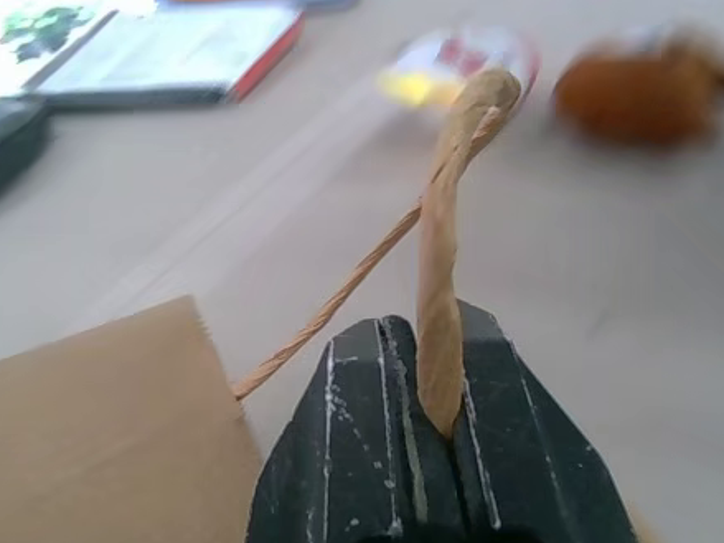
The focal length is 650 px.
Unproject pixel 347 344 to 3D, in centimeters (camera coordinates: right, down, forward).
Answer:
(-0.2, 0.9, 7.7)

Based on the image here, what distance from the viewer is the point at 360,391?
0.07 m

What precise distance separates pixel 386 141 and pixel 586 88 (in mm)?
119

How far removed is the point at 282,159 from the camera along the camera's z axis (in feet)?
1.31

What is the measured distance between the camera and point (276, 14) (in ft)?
1.88

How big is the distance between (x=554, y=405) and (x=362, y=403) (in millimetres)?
20

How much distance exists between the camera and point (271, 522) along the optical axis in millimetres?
60

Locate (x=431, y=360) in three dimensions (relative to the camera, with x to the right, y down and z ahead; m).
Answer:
(0.007, 0.009, 0.068)

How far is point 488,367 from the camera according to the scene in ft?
0.23

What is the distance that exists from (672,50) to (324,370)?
314 mm

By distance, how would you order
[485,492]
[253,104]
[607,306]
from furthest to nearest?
[253,104], [607,306], [485,492]

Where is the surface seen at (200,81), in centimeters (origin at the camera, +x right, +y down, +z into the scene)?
(-12.1, -14.2, 49.0)

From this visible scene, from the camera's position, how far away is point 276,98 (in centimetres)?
48.6

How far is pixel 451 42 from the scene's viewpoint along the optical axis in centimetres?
37.2

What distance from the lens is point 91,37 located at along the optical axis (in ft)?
1.95

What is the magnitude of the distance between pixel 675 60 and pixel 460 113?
287mm

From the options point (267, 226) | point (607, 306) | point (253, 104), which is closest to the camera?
point (607, 306)

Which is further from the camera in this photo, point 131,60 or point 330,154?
point 131,60

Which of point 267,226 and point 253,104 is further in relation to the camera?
point 253,104

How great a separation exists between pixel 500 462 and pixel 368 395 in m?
0.01

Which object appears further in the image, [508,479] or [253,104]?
[253,104]

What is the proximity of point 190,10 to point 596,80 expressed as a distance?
411mm

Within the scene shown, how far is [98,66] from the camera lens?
0.55 meters
